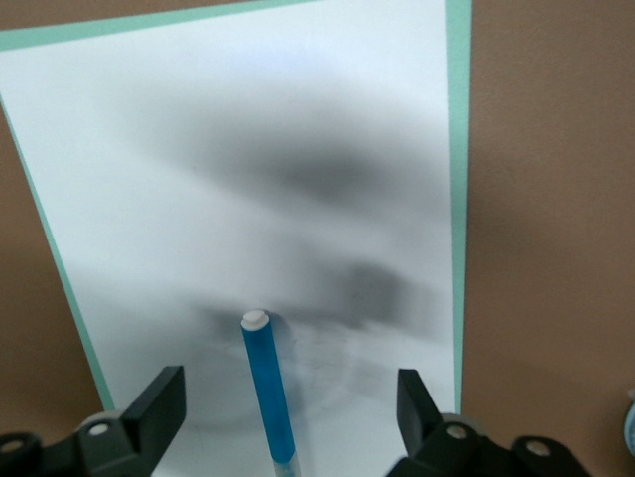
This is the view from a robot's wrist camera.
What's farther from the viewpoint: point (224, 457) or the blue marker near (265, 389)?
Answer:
Point (224, 457), by depth.
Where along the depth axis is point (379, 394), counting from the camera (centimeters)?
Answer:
22.9 cm from the camera.
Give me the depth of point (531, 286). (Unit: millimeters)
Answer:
206 mm or so.
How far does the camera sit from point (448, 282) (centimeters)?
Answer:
About 20.5 cm.
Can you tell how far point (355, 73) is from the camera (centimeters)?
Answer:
17.5 cm or so.
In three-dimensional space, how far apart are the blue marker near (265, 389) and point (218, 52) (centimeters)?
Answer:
It comes to 17.5 cm.
